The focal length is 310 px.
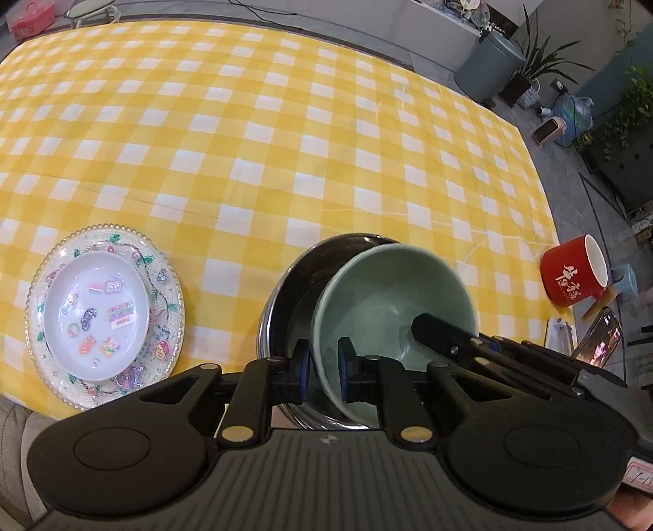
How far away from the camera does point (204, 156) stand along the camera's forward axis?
0.266m

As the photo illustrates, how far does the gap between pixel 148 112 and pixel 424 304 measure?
0.337 metres

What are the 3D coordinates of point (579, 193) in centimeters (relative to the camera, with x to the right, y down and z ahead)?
(162.7, -50.7, 141.8)

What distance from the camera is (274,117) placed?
0.307 m

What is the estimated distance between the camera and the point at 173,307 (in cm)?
19.7

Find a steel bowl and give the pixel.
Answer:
[298,294]

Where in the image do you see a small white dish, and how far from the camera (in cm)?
(96, 315), 17.4 cm

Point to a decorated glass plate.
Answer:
(163, 294)

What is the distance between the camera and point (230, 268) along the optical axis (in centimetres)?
23.9

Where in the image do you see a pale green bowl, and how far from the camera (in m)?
(392,294), 0.166 m

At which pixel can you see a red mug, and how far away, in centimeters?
[571,278], 30.9 centimeters

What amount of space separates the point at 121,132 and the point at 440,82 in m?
1.486

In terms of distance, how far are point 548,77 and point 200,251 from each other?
2.353 metres

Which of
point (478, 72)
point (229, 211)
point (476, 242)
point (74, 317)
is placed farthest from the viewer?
point (478, 72)

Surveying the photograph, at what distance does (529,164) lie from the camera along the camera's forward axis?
1.544ft

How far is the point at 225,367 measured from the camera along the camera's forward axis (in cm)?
21.1

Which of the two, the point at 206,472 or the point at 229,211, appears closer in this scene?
the point at 206,472

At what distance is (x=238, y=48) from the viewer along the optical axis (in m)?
0.337

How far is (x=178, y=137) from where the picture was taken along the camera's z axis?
0.264 metres

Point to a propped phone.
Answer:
(600,343)

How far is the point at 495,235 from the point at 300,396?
0.358 meters

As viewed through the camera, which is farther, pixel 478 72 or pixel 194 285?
pixel 478 72

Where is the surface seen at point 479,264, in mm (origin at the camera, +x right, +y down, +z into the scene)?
(178, -9, 326)
